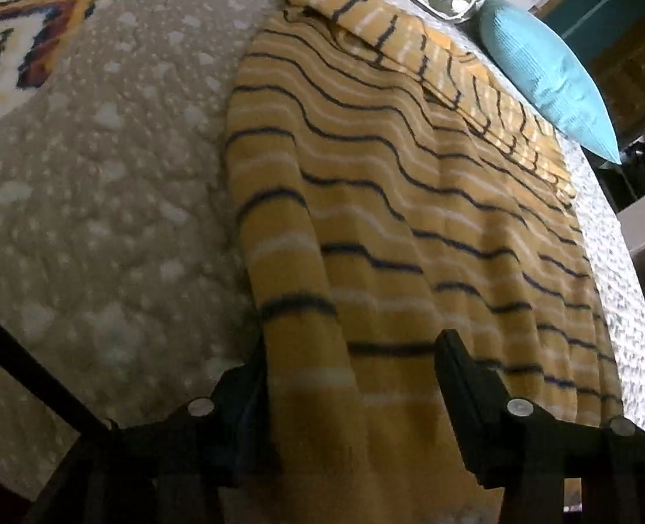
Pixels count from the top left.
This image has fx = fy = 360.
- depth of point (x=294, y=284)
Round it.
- ~12 centimetres.
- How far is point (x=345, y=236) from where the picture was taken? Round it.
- ~15 centimetres.
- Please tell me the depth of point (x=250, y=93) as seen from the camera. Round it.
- ~17 centimetres.
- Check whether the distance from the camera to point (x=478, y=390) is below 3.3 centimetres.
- Nope.
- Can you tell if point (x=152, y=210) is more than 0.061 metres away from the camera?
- Yep.
